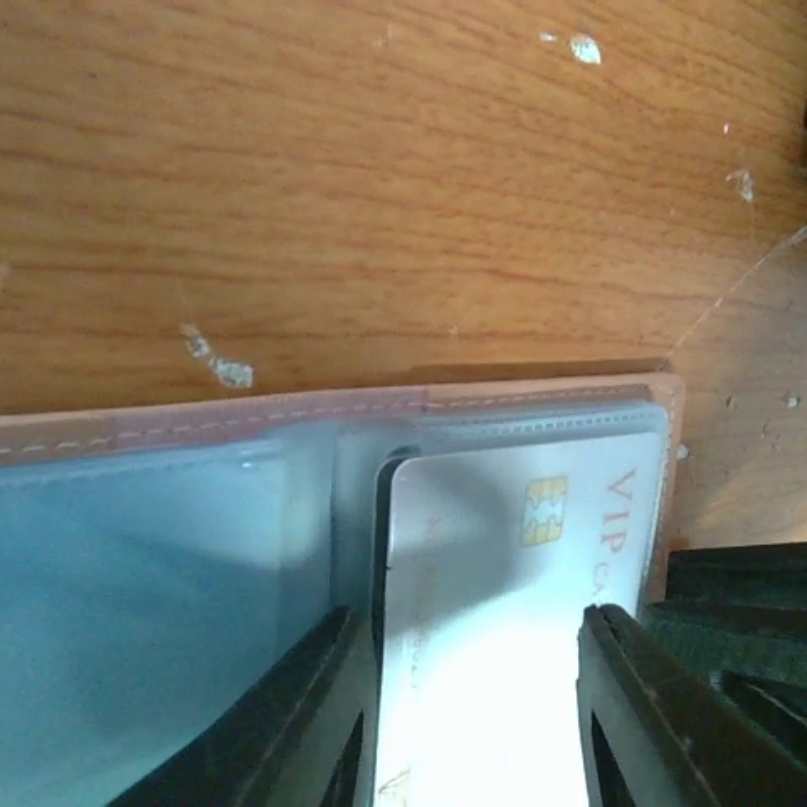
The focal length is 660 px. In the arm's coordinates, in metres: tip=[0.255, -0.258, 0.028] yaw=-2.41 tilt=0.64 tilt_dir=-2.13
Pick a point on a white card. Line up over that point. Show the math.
White card: pixel (510, 538)
Spot straight below the gripper: (451, 626)
Gap right in the picture ≈ 0.011 m
Gap up in the picture ≈ 0.011 m
Picture right, in the arm's axes = (cos(yaw), sin(yaw)) = (cos(-2.41), sin(-2.41)) = (-0.744, -0.668)
Picture up, in the arm's axes = (-sin(yaw), cos(yaw)) = (0.668, -0.744)
Move = gap right * picture right + gap up * picture up = 0.011 * (-0.744, -0.668) + 0.011 * (0.668, -0.744) = (-0.001, -0.016) m
Goal = tip + move = (0.255, -0.258) + (-0.001, -0.016) = (0.254, -0.274) m
Length of the move = sqrt((-0.001)^2 + (-0.016)^2) = 0.016 m
Lined up to begin with (within 0.02 m)? 0.016 < 0.02, so yes
